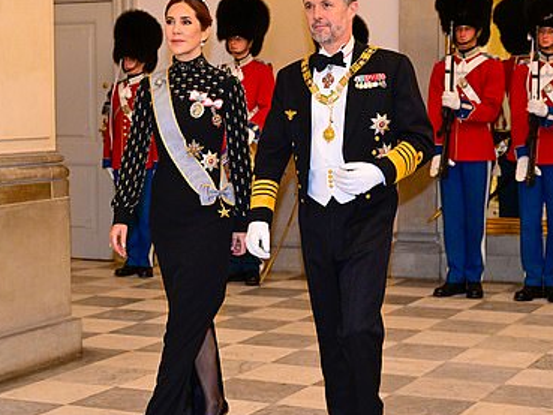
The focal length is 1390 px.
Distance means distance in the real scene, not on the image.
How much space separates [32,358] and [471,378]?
1.99 meters

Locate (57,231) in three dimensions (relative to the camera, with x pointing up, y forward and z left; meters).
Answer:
(-0.11, 6.46, 1.02)

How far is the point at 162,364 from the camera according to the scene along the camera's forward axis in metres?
4.72

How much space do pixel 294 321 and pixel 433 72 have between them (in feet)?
6.85

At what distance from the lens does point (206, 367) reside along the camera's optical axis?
4.96m

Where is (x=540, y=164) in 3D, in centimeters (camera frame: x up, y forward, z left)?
(27, 880, -165)

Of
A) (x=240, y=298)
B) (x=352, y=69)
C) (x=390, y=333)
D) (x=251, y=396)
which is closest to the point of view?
(x=352, y=69)

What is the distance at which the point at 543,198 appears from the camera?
8942mm

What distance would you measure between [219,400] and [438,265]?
192 inches

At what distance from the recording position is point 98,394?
584 cm

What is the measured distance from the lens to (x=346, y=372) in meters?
4.49

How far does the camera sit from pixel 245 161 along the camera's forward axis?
4835 millimetres

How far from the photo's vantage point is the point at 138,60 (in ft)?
32.8

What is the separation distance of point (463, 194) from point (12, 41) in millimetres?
3773

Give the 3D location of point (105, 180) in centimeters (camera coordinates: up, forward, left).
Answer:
(21, 1094, 135)

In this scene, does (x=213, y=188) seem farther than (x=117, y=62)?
No

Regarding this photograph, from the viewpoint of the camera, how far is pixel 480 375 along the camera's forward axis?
20.7 feet

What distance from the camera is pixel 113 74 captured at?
10826mm

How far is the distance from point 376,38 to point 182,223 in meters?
5.37

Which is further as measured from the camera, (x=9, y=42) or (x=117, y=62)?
(x=117, y=62)

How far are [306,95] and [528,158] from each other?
4.63 metres

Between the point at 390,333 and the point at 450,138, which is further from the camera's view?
the point at 450,138

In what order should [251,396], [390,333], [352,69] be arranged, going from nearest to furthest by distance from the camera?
[352,69] → [251,396] → [390,333]
